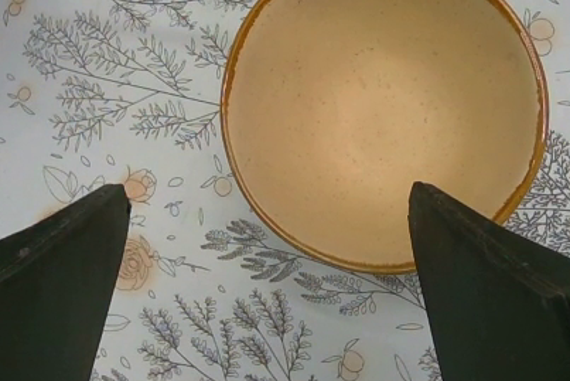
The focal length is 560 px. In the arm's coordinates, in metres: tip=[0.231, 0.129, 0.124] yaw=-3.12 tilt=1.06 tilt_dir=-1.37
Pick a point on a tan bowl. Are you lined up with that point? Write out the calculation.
Tan bowl: at (382, 72)
Going straight down, the gripper lands at: (316, 201)
Gap right in the picture ≈ 0.023 m
Gap up in the picture ≈ 0.052 m
Picture right, in the arm's axes = (cos(yaw), sin(yaw)) = (cos(-3.12), sin(-3.12)) = (-1.000, -0.022)
Picture up, in the arm's axes = (-sin(yaw), cos(yaw)) = (0.022, -1.000)
Move = gap right · picture right + gap up · picture up = 0.023 · (-1.000, -0.022) + 0.052 · (0.022, -1.000) = (-0.022, -0.053) m
Goal = tip + move = (0.231, 0.129) + (-0.022, -0.053) = (0.209, 0.076) m
Distance to move = √((-0.022)² + (-0.053)²) = 0.057 m
Lined up (within 0.02 m)? 0.057 ≥ 0.02, so no
